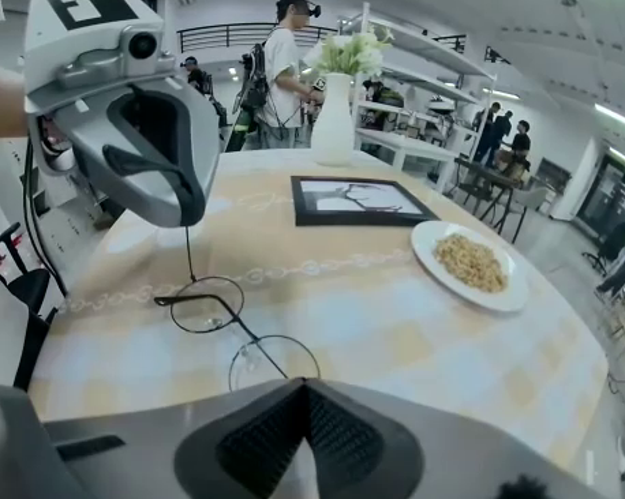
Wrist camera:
Operator: Could you estimate how far the checked tablecloth at <415, 337> is from the camera? (in m) Round it.
Robot: About 0.13 metres
Operator: Which is nearer to the camera, would you say: pixel <133, 355> or pixel <362, 117>?
Robot: Pixel <133, 355>
Operator: Could you figure out which of pixel <287, 236> and pixel <224, 357> is farther away?
Robot: Pixel <287, 236>
